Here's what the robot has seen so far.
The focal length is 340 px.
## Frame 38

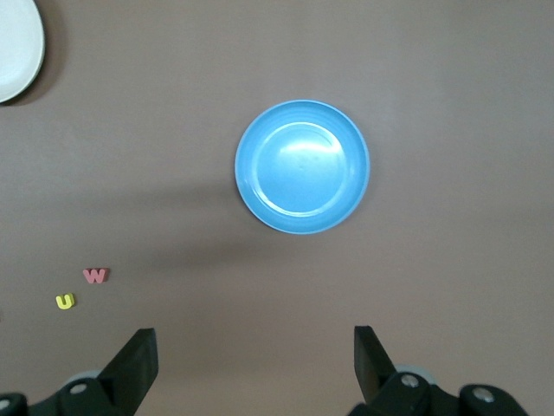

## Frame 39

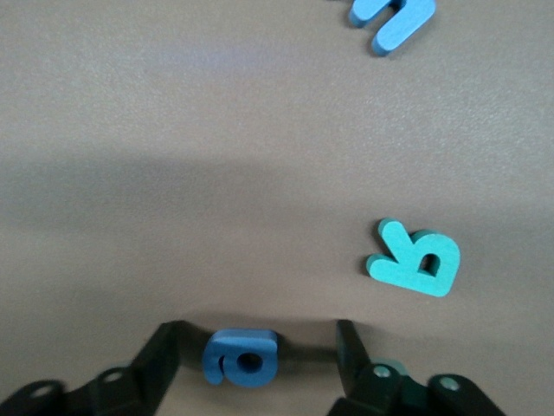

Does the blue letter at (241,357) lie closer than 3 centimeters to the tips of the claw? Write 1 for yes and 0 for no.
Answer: 1
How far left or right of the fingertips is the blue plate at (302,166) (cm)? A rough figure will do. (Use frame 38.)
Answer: Right by 5 centimeters
